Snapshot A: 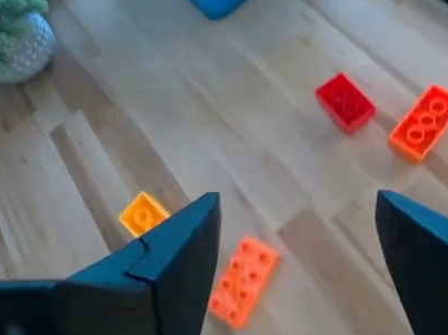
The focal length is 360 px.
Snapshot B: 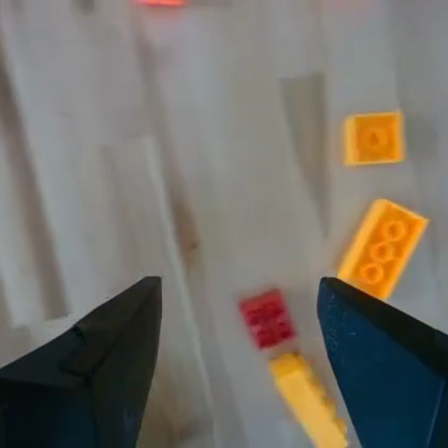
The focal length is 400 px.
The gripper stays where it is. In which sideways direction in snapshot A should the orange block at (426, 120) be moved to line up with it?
Left.

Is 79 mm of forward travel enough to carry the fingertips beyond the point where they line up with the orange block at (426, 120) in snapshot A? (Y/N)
N.

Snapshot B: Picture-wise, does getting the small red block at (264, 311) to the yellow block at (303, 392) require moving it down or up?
Down.

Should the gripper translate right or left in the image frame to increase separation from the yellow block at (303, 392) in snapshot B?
Left.

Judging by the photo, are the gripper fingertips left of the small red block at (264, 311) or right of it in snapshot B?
Left.

